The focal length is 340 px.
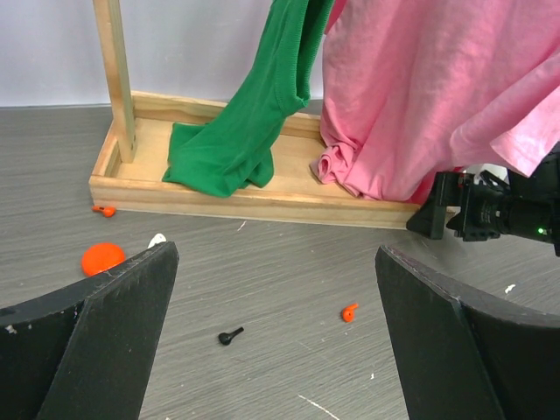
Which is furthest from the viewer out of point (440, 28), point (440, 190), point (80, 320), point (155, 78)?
point (155, 78)

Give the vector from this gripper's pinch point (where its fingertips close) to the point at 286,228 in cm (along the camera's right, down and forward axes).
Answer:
(1.2, 1.1, 38.8)

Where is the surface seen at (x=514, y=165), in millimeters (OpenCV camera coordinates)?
(241, -47, 350)

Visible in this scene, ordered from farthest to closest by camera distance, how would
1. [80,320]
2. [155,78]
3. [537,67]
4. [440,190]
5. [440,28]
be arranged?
[155,78]
[440,190]
[440,28]
[537,67]
[80,320]

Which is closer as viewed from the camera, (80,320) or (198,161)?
(80,320)

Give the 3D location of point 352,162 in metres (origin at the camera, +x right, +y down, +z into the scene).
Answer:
(0.126, -0.086, 0.603)

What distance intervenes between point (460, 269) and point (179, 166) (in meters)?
0.472

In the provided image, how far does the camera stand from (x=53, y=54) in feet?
1.872

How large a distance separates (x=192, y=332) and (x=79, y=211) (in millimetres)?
240

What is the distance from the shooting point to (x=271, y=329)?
16.81 inches

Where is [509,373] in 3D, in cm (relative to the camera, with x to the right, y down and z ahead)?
(4.3, 3.1, 6.4)

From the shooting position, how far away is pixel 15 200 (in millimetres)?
465

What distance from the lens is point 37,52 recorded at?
0.560 m

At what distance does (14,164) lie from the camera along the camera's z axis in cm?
50.5

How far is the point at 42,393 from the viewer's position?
68 millimetres

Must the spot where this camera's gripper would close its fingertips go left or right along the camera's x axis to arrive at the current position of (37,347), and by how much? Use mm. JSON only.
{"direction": "left", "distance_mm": 43}

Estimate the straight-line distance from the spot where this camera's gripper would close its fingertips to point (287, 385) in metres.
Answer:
0.300

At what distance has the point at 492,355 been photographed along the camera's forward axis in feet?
0.226

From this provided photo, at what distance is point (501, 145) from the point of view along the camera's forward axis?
13.56 inches

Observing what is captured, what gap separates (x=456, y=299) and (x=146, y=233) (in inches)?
17.91

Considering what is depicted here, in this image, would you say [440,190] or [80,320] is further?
[440,190]

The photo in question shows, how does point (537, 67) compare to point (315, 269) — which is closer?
point (537, 67)

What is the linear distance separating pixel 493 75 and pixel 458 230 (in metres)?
0.211

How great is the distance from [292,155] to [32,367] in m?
0.603

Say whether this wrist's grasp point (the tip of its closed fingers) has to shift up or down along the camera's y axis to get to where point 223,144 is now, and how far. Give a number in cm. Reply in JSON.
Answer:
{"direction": "up", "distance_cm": 10.9}

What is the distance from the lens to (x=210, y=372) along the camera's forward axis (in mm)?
379

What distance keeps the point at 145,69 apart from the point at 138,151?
19.9 cm
